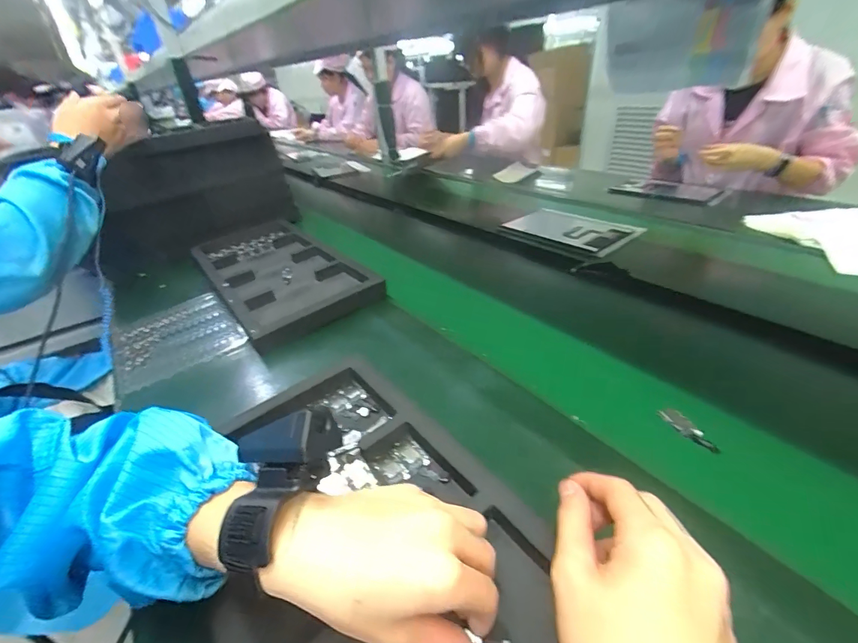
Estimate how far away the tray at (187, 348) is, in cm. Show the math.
Edge pixels: (115, 376), (244, 329)
Actual size ≈ 22.4 cm
Size in pixels = sqrt((244 - 115)^2 + (376 - 329)^2) = 137 px
Focal length ≈ 380 px
Depth = focal length * actual size / size in pixels = 380 * 22.4 / 137 = 62.1 cm
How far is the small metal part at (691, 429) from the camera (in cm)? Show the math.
Edge pixels: (663, 409), (717, 453)
Actual size ≈ 7.1 cm
Size in pixels = sqrt((717 - 663)^2 + (453 - 409)^2) = 70 px
Depth = focal length * actual size / size in pixels = 380 * 7.1 / 70 = 38.5 cm
